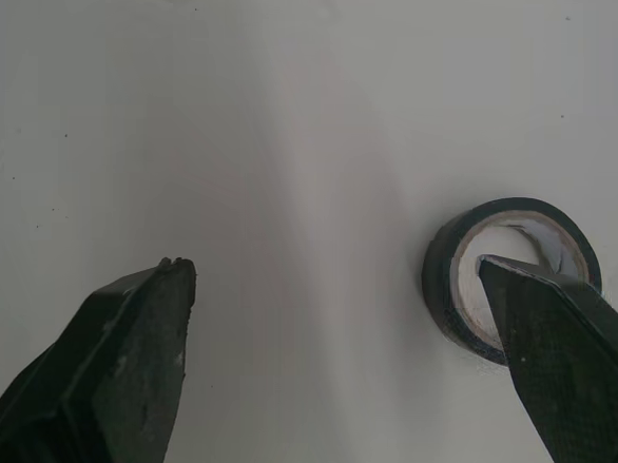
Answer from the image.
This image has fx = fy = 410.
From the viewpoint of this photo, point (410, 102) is 131 millimetres away.
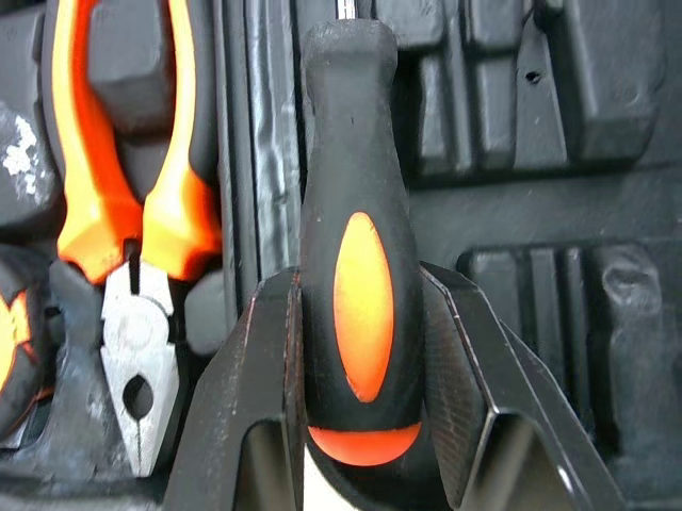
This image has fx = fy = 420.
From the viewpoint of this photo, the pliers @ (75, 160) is 119 millimetres away.
